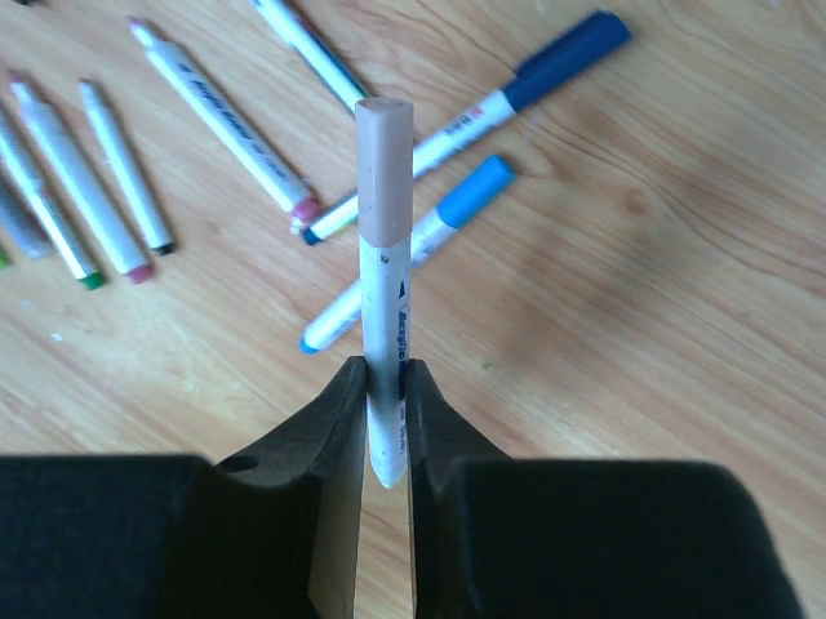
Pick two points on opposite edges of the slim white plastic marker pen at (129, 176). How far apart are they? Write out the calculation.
True size ≈ 8.4 cm
Edges: (85, 81), (165, 254)
Size in the image = sqrt((165 - 85)^2 + (254 - 81)^2) = 191 px
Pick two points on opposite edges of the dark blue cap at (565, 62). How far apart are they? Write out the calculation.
True size ≈ 1.4 cm
Edges: (552, 41), (574, 75)
Size in the image = sqrt((574 - 552)^2 + (75 - 41)^2) = 40 px
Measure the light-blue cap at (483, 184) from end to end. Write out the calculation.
True size ≈ 3.2 cm
Edges: (443, 221), (507, 163)
Size in the image = sqrt((507 - 443)^2 + (221 - 163)^2) = 86 px
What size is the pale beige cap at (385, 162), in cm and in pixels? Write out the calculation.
True size ≈ 3.2 cm
Edges: (383, 97), (388, 246)
Size in the image = sqrt((388 - 383)^2 + (246 - 97)^2) = 149 px
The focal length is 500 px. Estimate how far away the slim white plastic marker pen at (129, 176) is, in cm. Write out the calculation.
Depth = focal length * true size / size in the image = 500 * 8.4 / 191 = 22.0 cm
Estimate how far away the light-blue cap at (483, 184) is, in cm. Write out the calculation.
Depth = focal length * true size / size in the image = 500 * 3.2 / 86 = 18.6 cm
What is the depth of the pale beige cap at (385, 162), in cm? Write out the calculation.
Depth = focal length * true size / size in the image = 500 * 3.2 / 149 = 10.7 cm
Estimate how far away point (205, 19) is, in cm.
20.4
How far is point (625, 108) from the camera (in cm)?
17.3
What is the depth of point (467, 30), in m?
0.179
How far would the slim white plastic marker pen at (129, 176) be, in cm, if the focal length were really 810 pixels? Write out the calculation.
Depth = focal length * true size / size in the image = 810 * 8.4 / 191 = 35.6 cm
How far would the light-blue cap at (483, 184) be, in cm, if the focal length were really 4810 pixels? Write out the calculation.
Depth = focal length * true size / size in the image = 4810 * 3.2 / 86 = 179.0 cm
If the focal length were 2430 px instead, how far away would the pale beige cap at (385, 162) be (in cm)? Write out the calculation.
Depth = focal length * true size / size in the image = 2430 * 3.2 / 149 = 52.2 cm
